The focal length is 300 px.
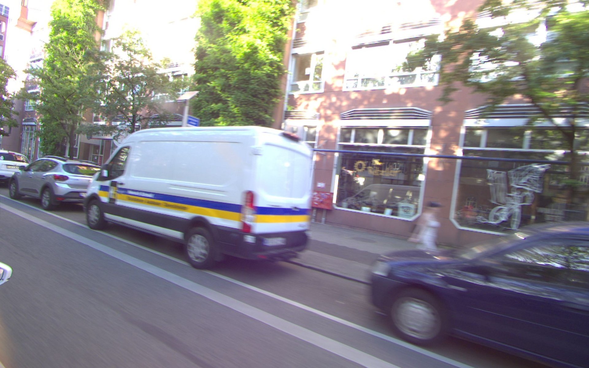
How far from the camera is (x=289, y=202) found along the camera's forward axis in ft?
17.7

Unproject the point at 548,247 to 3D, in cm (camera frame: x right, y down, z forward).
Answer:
(252, 53, 302)

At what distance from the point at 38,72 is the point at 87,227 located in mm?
20236

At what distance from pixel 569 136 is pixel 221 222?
865 cm

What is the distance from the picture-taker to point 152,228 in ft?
19.4

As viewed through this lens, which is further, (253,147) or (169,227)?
(169,227)

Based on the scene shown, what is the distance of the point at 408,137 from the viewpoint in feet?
48.2

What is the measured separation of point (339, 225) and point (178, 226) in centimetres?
918

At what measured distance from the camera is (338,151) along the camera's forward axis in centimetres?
1248

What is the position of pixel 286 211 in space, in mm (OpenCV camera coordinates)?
(-168, 330, 5302)

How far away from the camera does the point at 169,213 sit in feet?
18.6

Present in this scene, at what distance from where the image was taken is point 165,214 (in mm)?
5708

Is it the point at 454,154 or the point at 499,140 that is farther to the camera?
the point at 499,140

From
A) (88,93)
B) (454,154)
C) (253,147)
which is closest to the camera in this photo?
(253,147)

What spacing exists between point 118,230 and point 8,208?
3991mm

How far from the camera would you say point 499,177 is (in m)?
10.6

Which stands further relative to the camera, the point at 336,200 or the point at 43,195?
the point at 336,200

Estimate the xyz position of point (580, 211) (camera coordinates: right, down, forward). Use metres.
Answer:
(7.04, 0.45, 7.48)

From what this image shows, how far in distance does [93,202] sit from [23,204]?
4.76 m

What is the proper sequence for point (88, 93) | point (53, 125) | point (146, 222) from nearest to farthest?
point (146, 222) → point (88, 93) → point (53, 125)

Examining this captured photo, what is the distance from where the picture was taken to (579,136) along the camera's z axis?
7500mm

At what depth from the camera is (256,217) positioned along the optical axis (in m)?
4.73

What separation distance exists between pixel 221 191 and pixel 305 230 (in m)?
1.84
